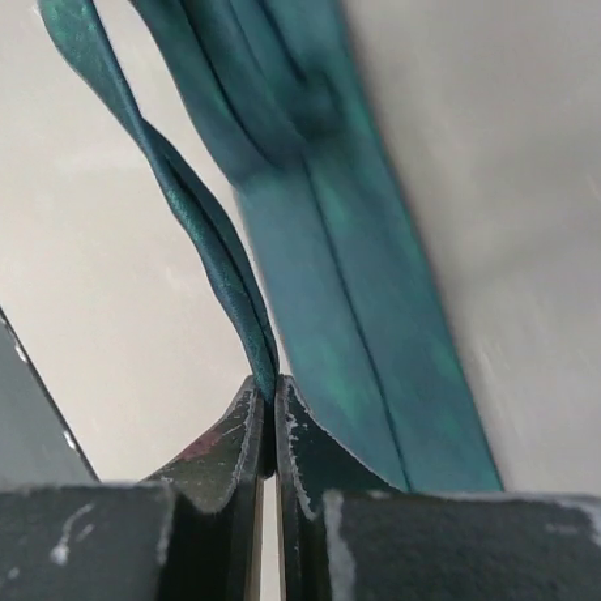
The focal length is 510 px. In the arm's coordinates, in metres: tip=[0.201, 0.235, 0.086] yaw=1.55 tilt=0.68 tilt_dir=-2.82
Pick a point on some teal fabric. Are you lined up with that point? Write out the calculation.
Teal fabric: pixel (263, 68)
Where the gripper would land, going straight down: (319, 324)
Offset right in the picture ≈ -0.023 m
Offset up in the picture ≈ 0.101 m
Picture right, in the arm's axes = (cos(yaw), sin(yaw)) = (cos(1.55), sin(1.55)) = (0.021, 1.000)
Picture up, in the arm's axes = (-sin(yaw), cos(yaw)) = (-1.000, 0.021)
Move = offset right * picture right + offset up * picture up = -0.023 * (0.021, 1.000) + 0.101 * (-1.000, 0.021) = (-0.101, -0.021) m
New position = tip + move = (0.201, 0.235) + (-0.101, -0.021) = (0.100, 0.214) m
Distance to move = sqrt((-0.101)^2 + (-0.021)^2) = 0.103 m
Lined up (within 0.02 m)? 0.103 >= 0.02, so no
